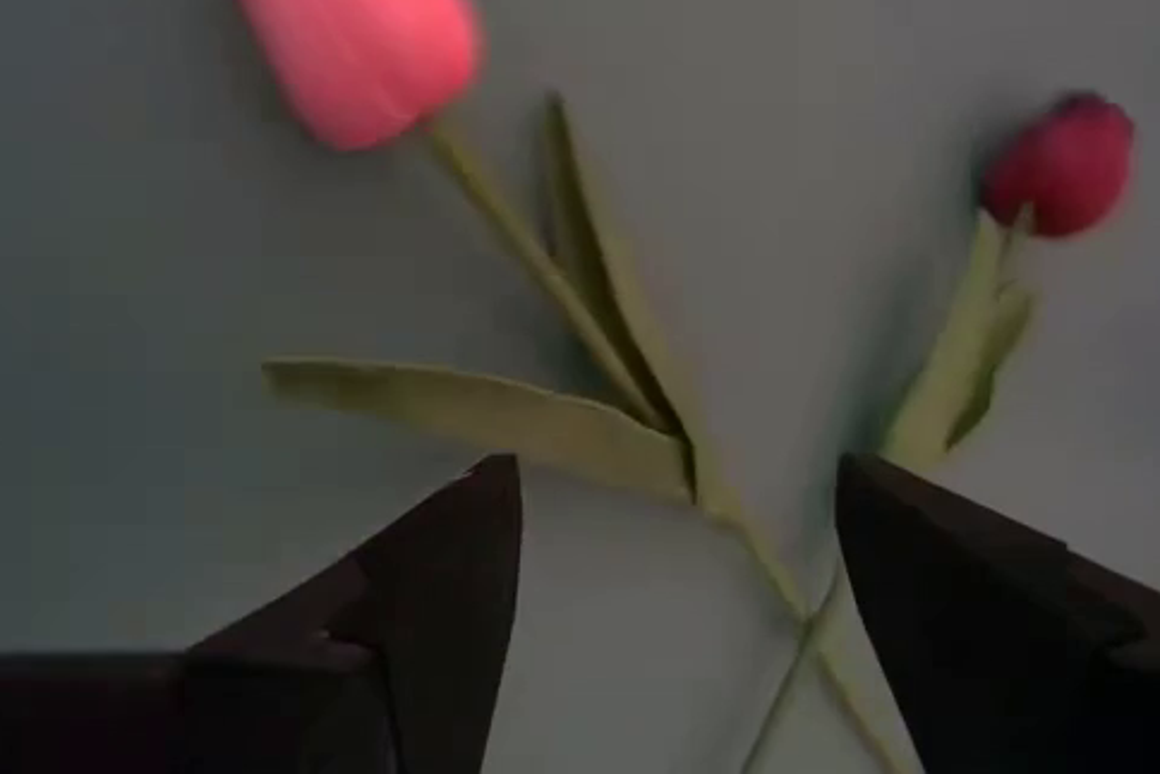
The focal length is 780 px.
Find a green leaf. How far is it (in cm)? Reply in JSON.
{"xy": [571, 434], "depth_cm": 13.8}
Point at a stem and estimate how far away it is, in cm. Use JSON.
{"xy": [449, 147], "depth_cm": 13.3}
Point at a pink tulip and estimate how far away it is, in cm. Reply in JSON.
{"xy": [358, 10], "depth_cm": 10.6}
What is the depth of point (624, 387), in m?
0.153
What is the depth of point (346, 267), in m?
0.137
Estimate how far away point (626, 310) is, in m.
0.152
